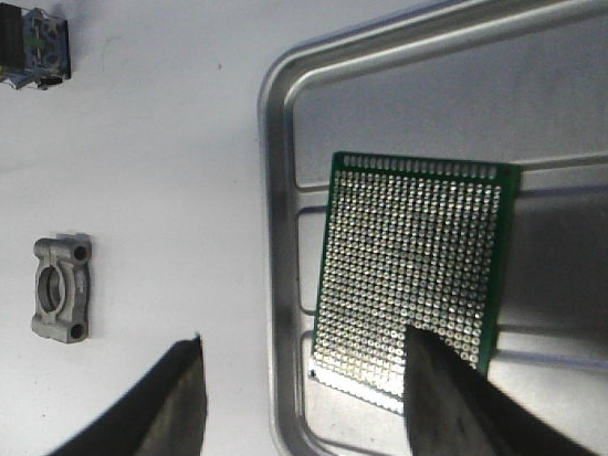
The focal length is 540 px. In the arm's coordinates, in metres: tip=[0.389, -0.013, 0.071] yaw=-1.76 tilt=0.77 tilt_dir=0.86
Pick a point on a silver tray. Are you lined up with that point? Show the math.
Silver tray: at (528, 74)
Going straight down, the gripper lands at: (438, 325)
Gap right in the image ≈ 0.029 m
Gap up in the image ≈ 0.072 m
Image right, in the arm's axes = (cos(yaw), sin(yaw)) = (cos(-1.76), sin(-1.76)) = (-0.188, -0.982)
Image up, in the arm's axes = (-sin(yaw), cos(yaw)) = (0.982, -0.188)
Move = gap right × image right + gap up × image up = 0.029 × (-0.188, -0.982) + 0.072 × (0.982, -0.188) = (0.065, -0.042) m
Target = tip + move = (0.389, -0.013) + (0.065, -0.042) = (0.454, -0.055) m
Distance to move = √(0.065² + (-0.042)²) = 0.077 m
Lined up (within 0.02 m)? 0.077 ≥ 0.02, so no
